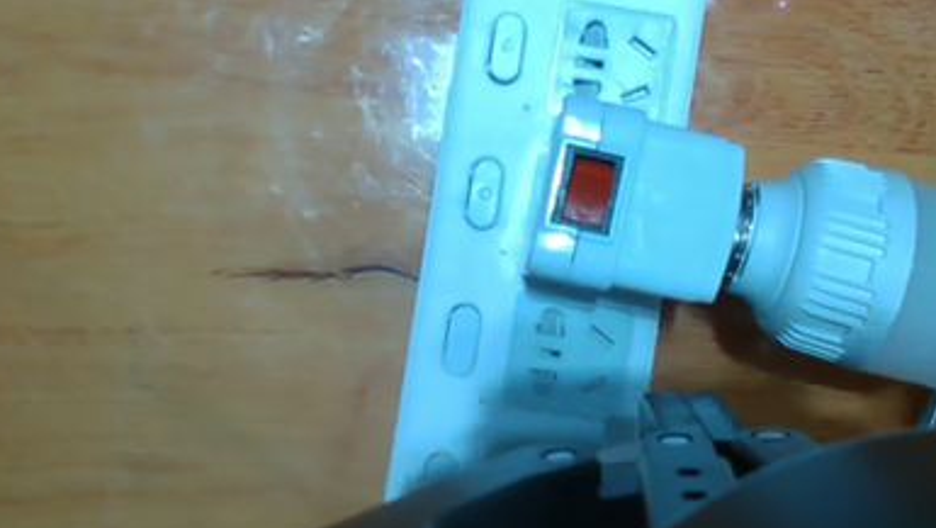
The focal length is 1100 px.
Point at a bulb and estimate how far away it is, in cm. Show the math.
Location: (886, 266)
Opposite edges: (863, 368), (910, 181)
Apparent size = √((910 - 863)² + (368 - 181)²) = 193 px
Physical size ≈ 4.5 cm
Distance from the camera = focal length × physical size / apparent size = 1100 × 4.5 / 193 = 25.6 cm
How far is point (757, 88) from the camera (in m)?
0.35
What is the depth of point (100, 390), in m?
0.34
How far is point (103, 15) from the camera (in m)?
0.35
